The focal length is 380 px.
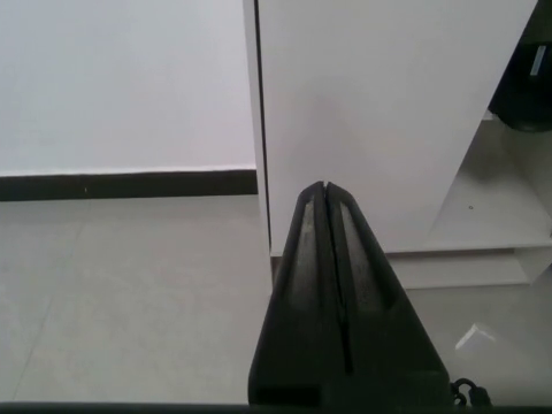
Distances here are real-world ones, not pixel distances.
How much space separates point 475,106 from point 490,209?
0.26m

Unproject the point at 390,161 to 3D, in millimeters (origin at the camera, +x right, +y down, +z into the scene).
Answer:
(118, -47, 383)

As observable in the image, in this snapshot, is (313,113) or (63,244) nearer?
(313,113)

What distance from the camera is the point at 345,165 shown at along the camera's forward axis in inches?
15.17

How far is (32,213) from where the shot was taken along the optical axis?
0.70m

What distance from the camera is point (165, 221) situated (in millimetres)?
687

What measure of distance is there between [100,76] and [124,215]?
25.0cm

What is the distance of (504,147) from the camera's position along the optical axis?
24.21 inches

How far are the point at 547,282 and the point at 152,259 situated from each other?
2.201ft

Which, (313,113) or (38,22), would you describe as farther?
(38,22)

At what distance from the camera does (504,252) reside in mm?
616

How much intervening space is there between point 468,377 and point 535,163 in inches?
13.30

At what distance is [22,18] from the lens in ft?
1.65

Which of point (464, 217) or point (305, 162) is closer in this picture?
point (305, 162)

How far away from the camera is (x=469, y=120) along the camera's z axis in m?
0.35

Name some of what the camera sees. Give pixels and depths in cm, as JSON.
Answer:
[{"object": "closed door", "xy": [388, 115], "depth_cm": 34.3}, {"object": "tiled floor", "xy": [100, 299], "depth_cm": 60.0}]

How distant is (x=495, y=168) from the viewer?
0.59 metres

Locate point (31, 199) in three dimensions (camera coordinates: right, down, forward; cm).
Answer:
(-45.2, -1.4, 71.1)
